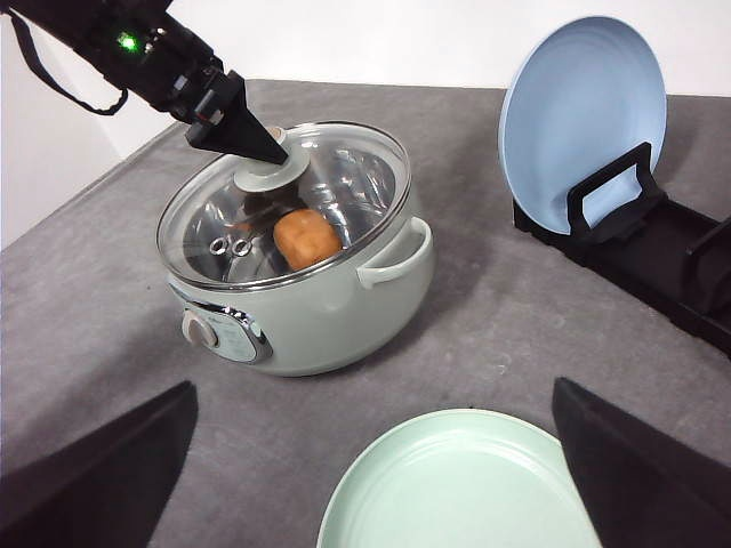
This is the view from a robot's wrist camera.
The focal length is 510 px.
direct distance the surface at (688, 142)–the lid @ (310, 200): 44.6 cm
the surface at (527, 241)–the green plate @ (457, 485) distance: 27.7 cm
sensor-to-surface at (455, 123) distance: 76.1 cm
the green plate @ (457, 485) camera distance: 38.0 cm
closest to lens, the surface at (179, 89) or the potato @ (306, 239): the surface at (179, 89)
